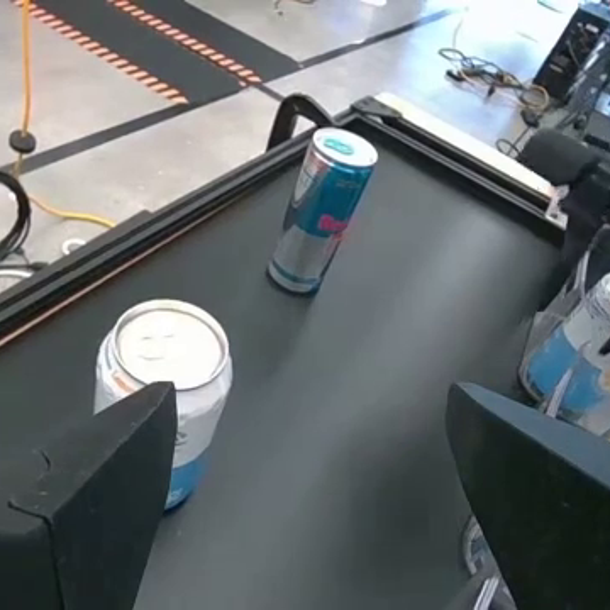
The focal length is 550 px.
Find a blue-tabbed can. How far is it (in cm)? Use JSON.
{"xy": [339, 160], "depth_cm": 41.1}
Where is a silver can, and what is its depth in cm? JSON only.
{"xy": [166, 341], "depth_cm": 26.0}
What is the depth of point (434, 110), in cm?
321.9
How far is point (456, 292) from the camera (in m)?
0.57
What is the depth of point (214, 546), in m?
0.32
